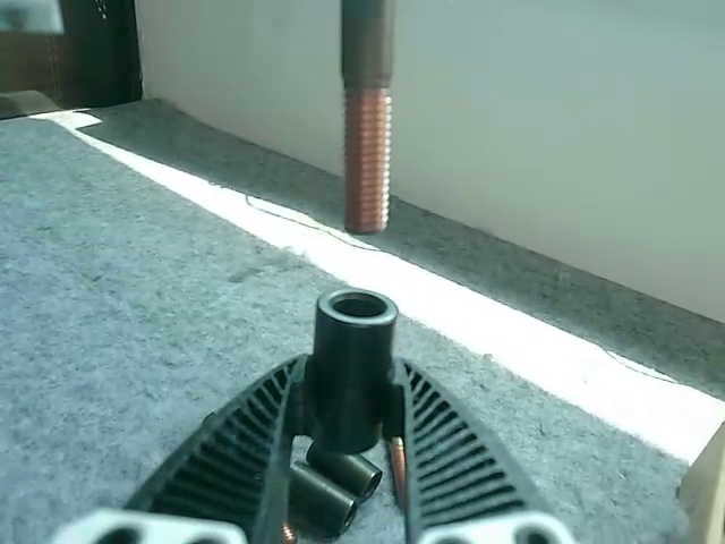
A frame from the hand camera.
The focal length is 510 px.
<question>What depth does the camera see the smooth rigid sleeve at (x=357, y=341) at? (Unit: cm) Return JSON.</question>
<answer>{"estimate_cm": 11.2}</answer>
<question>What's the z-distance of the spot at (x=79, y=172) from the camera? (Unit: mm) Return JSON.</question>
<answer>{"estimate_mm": 502}</answer>
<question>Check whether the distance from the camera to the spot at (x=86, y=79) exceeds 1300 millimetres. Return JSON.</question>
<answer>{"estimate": false}</answer>
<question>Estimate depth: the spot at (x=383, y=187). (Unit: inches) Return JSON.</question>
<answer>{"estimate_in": 4.0}</answer>
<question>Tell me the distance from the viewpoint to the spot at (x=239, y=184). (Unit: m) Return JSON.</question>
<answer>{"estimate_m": 0.529}</answer>
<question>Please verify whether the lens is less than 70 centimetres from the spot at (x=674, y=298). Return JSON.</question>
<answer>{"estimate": true}</answer>
